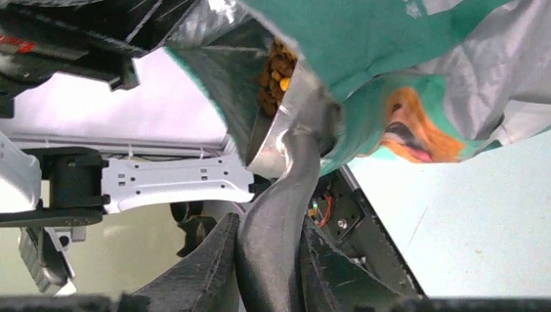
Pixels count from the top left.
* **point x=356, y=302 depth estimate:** 7.3 cm.
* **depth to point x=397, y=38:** 18.7 cm.
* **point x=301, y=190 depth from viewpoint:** 14.1 cm.
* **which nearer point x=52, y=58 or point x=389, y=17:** Point x=389, y=17.
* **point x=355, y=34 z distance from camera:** 17.6 cm.
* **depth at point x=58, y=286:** 74.7 cm.
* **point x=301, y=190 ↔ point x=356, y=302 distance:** 6.9 cm.
